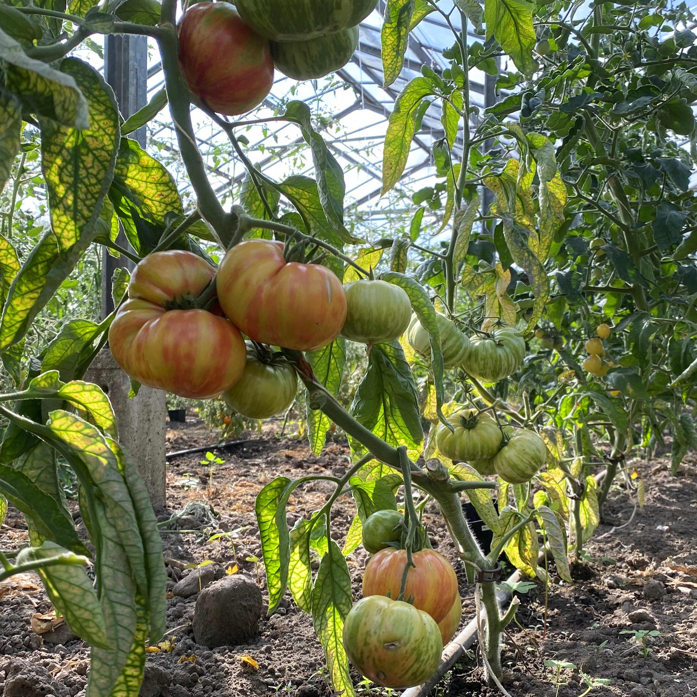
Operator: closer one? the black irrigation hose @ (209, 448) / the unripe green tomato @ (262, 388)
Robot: The unripe green tomato.
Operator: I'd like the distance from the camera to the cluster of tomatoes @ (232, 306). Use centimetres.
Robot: 71.8 cm.
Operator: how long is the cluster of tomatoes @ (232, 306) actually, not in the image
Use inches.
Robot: 9.0 in.
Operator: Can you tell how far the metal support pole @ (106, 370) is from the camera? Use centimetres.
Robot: 156.1 cm.
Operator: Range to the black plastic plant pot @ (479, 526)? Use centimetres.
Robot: 166.8 cm.
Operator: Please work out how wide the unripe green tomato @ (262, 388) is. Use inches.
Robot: 2.5 in.
